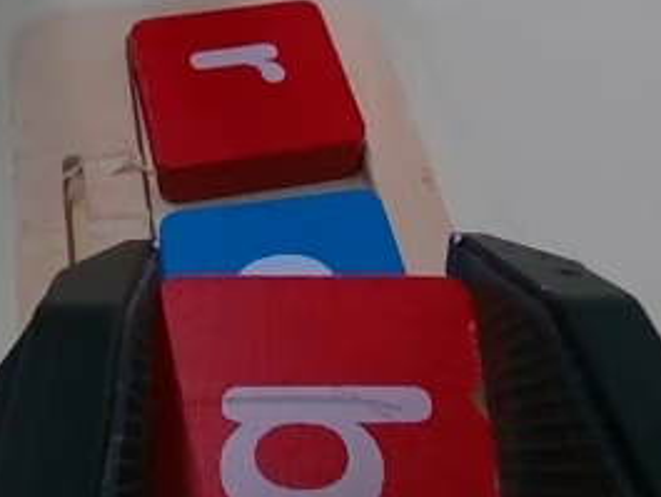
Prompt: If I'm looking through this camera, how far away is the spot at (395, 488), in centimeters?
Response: Close to 8.9 centimeters.

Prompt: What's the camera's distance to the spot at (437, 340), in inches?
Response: I'd say 3.8 inches.

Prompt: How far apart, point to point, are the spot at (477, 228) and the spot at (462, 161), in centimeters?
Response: Best guess: 1.2 centimeters.

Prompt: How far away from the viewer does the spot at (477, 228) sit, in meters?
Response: Its depth is about 0.143 meters.

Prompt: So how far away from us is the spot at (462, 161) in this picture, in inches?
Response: Depth: 5.9 inches.

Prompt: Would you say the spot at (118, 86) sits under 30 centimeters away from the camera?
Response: Yes.

